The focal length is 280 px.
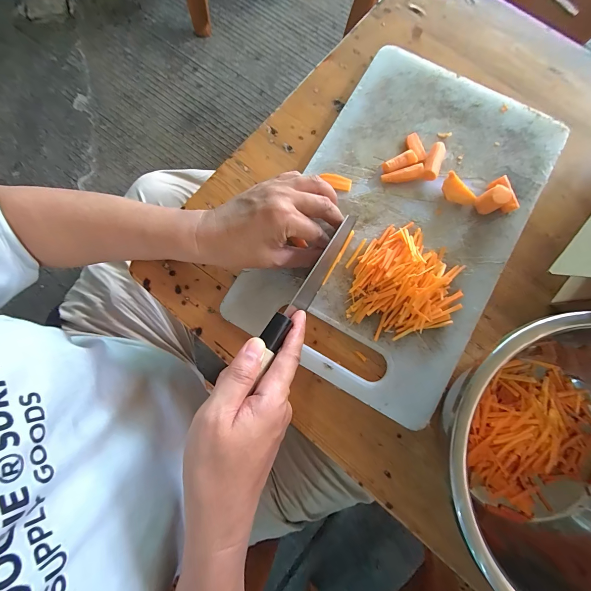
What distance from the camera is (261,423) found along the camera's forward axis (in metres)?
0.20

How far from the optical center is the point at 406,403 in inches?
11.47

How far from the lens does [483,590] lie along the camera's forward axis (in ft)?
0.89

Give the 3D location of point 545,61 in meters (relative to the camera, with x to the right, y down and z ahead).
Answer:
(0.327, -0.306, 0.369)

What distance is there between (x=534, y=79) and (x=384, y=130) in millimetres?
218

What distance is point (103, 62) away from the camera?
116.1 cm

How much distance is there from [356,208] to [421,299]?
0.12m

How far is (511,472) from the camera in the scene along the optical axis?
0.932 feet

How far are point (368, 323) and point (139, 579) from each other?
0.28m

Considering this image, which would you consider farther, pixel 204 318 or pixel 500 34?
pixel 500 34

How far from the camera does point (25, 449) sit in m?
0.19

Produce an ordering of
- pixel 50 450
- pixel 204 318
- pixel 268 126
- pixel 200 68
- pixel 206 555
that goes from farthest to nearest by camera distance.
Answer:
pixel 200 68
pixel 268 126
pixel 204 318
pixel 50 450
pixel 206 555

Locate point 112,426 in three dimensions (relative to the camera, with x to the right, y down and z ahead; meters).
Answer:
(-0.175, 0.125, 0.271)

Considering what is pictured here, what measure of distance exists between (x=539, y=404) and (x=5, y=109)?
1841 mm

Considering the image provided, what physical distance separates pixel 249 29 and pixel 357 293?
1.33 m

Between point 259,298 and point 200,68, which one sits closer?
point 259,298

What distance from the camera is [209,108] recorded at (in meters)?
1.07

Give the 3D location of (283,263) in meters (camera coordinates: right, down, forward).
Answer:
(-0.012, -0.033, 0.292)

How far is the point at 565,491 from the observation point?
288 mm

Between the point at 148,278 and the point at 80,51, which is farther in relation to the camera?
the point at 80,51

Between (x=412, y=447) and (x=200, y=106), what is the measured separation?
1.27 metres

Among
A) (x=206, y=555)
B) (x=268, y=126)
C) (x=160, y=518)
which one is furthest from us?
(x=268, y=126)

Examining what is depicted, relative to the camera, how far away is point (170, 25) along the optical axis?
3.835 feet
